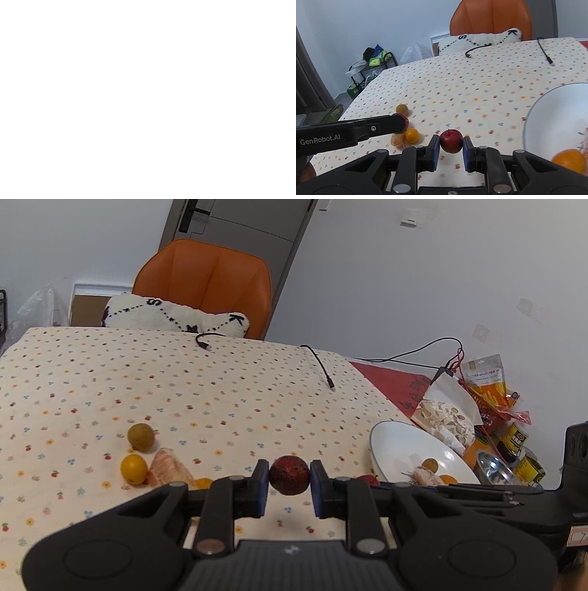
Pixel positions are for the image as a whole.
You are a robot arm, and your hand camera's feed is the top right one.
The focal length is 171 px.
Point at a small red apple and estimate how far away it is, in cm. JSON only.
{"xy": [451, 141], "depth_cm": 12.9}
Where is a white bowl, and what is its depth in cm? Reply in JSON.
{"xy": [562, 93], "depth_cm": 22.1}
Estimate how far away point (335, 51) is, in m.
1.992
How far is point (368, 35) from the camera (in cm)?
181.5
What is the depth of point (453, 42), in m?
0.891
